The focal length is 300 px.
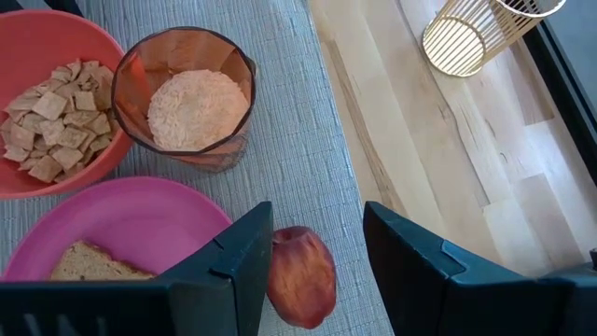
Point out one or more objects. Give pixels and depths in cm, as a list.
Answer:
- red apple (300, 278): 23.2 cm

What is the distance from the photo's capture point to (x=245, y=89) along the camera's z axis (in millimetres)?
218

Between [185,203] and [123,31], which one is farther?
[123,31]

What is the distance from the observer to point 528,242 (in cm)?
31.4

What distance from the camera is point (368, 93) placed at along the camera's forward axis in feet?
1.102

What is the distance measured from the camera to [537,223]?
1.047ft

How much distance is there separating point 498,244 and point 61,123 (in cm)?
42.9

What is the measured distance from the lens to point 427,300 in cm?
6.7

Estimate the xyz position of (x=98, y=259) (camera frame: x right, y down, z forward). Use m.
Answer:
(-0.169, 0.076, 0.257)

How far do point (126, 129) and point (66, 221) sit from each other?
132 mm

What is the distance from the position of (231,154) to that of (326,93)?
14.8 cm

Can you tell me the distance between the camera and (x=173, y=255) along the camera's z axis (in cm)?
27.6

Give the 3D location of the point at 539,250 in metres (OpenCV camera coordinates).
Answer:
(0.253, 0.084, 0.313)

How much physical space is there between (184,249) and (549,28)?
0.479 m

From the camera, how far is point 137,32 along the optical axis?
0.326 meters

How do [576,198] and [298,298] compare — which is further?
[576,198]

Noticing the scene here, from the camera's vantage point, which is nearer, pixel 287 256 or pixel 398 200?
pixel 287 256

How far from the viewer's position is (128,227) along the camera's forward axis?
0.277 m
